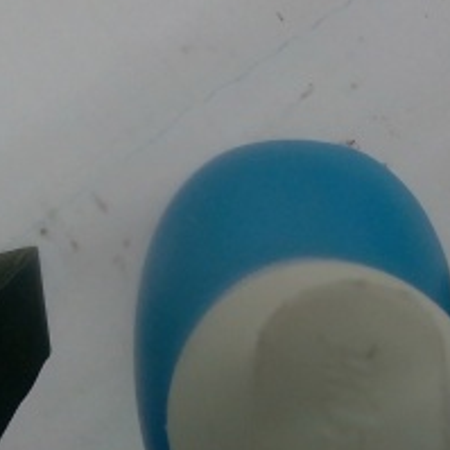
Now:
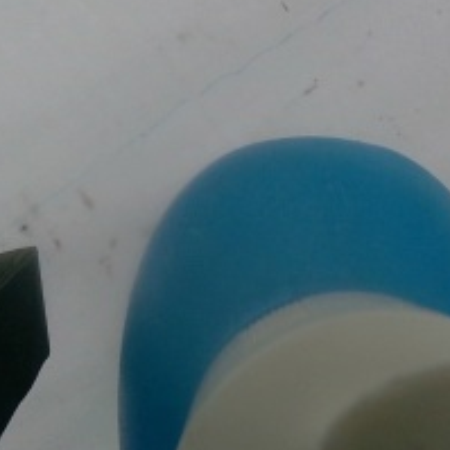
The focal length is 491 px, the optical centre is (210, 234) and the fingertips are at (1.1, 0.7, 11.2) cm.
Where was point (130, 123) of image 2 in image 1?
[138, 130]
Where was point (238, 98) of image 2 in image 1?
[239, 103]
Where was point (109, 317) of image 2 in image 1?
[124, 312]
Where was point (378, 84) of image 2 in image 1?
[371, 86]
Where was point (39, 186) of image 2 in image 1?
[56, 191]
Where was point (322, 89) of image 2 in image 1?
[317, 92]
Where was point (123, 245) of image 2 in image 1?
[135, 244]
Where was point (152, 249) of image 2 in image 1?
[156, 240]
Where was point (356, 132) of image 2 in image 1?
[351, 132]
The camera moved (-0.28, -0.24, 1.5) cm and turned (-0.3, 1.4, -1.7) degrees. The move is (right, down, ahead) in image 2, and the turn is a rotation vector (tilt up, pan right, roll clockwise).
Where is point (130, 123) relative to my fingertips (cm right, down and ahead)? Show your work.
Match in image 1: (138, 130)
Lens distortion: small
Corrected for the turn = (138, 130) rotated by (0.3, -1.4, 1.7) degrees = (129, 125)
Disparity in y = 125 - 123 = 2 px, too small to triangulate
Depth by eye ~ 22.2 cm
Right of the camera = (x - centre x) * depth / focal length = (130 - 210) * 22.2 / 491 = -3.6 cm
Down from the camera = (y - centre y) * depth / focal length = (123 - 234) * 22.2 / 491 = -5.0 cm
Offset = (right, down, depth) - fingertips = (-3.6, -5.0, 22.2) - (1.1, 0.7, 11.2) = (-4.7, -5.7, 11.0) cm
Between the fingers? no
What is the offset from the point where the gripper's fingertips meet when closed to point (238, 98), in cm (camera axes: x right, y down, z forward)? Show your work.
Match in image 1: (239, 103)
Lens distortion: small
Corrected for the turn = (239, 103) rotated by (0.3, -1.4, 1.7) degrees = (231, 101)
Disparity in x = 231 - 238 = -7 px, too small to triangulate
Depth by eye ~ 22.1 cm
Right of the camera = (x - centre x) * depth / focal length = (238 - 210) * 22.1 / 491 = 1.3 cm
Down from the camera = (y - centre y) * depth / focal length = (98 - 234) * 22.1 / 491 = -6.1 cm
Offset = (right, down, depth) - fingertips = (1.3, -6.1, 22.1) - (1.1, 0.7, 11.2) = (0.2, -6.8, 10.9) cm
Between the fingers? no
